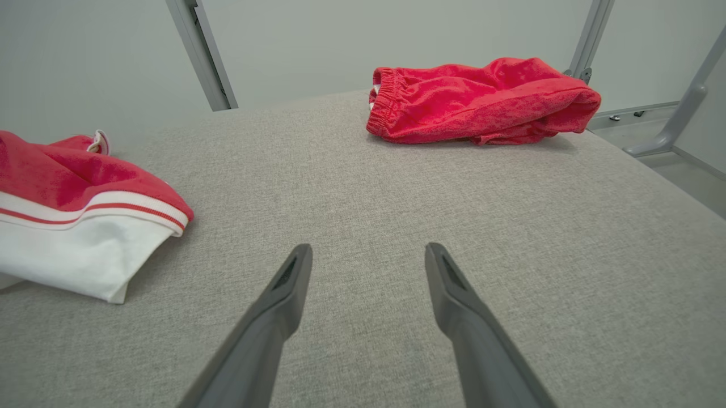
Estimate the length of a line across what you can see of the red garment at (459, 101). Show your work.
Actual size ≈ 18.9 cm
Edges: (370, 103), (600, 99)
Apparent size = √((600 − 370)² + (103 − 99)²) = 230 px
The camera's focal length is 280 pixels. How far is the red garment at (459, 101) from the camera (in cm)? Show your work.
Depth = focal length × actual size / apparent size = 280 × 18.9 / 230 = 23.0 cm
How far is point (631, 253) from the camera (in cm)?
16.4
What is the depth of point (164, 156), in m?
0.273
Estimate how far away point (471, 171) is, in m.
0.228
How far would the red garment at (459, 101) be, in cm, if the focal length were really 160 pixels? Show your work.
Depth = focal length × actual size / apparent size = 160 × 18.9 / 230 = 13.1 cm
